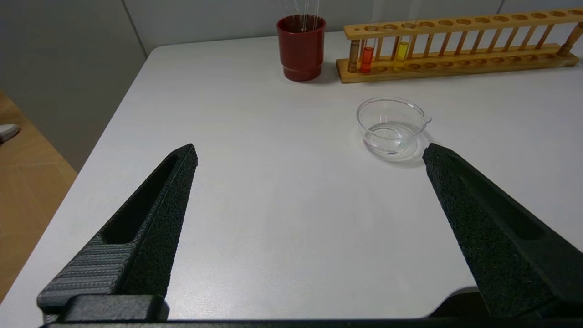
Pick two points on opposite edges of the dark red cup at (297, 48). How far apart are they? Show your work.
Physical size ~ 7.4 cm
Opposite edges: (279, 48), (323, 48)
Size in pixels = 323 - 279 = 44 px
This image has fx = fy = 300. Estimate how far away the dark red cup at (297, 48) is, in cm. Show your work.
Distance from the camera = focal length * physical size / size in pixels = 300 * 7.4 / 44 = 50.5 cm
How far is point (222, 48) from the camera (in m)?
0.615
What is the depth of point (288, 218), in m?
0.328
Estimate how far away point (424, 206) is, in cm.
32.6
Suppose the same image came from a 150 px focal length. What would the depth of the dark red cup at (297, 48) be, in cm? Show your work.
Distance from the camera = focal length * physical size / size in pixels = 150 * 7.4 / 44 = 25.2 cm
